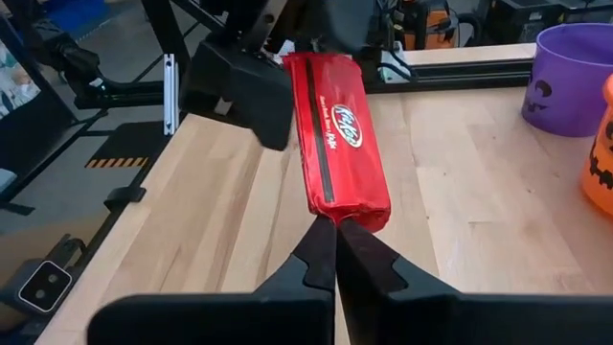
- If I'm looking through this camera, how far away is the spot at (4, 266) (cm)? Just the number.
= 70.3
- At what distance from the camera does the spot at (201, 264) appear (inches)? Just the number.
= 14.3
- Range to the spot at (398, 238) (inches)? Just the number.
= 14.2
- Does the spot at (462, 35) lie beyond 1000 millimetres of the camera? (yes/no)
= Yes
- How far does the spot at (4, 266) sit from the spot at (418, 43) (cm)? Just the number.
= 207.2
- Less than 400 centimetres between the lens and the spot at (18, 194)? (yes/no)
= Yes
